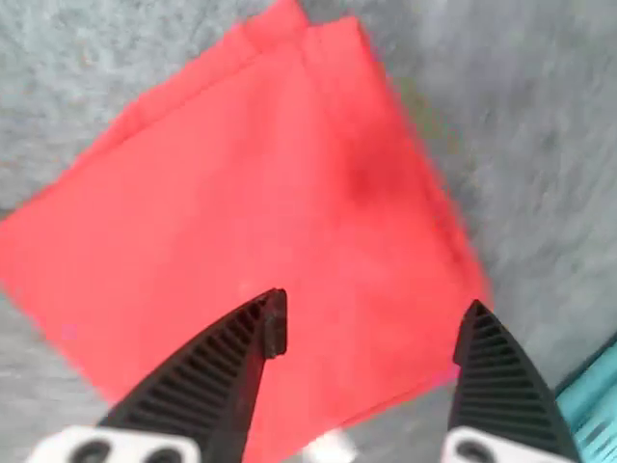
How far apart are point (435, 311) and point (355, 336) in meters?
0.04

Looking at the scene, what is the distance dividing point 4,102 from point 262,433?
0.604 ft

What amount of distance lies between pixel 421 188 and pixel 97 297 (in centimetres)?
14.9

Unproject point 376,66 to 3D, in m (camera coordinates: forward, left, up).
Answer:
(0.166, -0.022, 0.063)

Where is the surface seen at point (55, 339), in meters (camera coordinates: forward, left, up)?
(0.200, 0.120, -0.049)

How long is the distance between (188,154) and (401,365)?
0.439 feet

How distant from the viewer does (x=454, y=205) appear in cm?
18.3

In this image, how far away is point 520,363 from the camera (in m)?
0.10

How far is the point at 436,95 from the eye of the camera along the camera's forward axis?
16.9 centimetres

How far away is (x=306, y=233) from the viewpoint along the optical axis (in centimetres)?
18.5

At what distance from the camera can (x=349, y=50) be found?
16.5 centimetres

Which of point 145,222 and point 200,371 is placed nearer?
point 200,371

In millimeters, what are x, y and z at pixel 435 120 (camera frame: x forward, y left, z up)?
(172, -46, 44)

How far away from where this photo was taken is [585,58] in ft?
0.54

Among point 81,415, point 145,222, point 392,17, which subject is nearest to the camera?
point 392,17

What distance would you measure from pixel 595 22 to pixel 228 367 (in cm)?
17.7

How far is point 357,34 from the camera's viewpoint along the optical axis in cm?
16.2

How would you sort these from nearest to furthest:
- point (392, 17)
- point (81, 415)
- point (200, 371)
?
point (200, 371) → point (392, 17) → point (81, 415)

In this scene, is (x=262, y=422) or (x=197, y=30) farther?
(x=262, y=422)

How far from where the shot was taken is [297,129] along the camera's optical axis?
172mm

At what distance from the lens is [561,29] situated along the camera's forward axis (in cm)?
16.3

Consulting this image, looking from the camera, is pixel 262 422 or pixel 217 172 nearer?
pixel 217 172

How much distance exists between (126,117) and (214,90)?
37 mm
